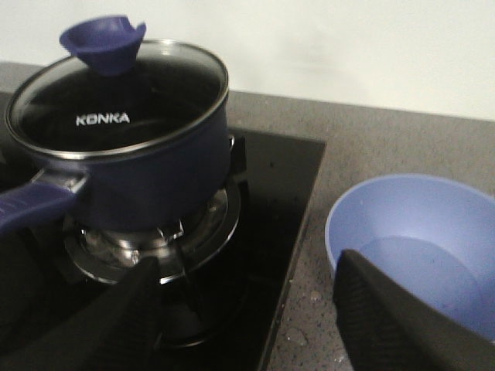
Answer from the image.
1. Compute the distance between the fingertips and the burner located at 182,245. Round it. Spell it out.
Twenty-four centimetres
2. Which way must you shift to be aligned with the blue bowl located at 423,228: left or right?
Right
3. What's the z-distance of the pot located at 153,170 from the camera? Round it. Spell it out.
Twenty-five centimetres
4. Determine the left-right offset of the pot located at 153,170 from the fingertips. Round it. Spell it out.
Six centimetres left
5. What's the along-axis gap between the gripper tips and the blue bowl located at 423,228? Round it. Spell it out.
Twenty centimetres
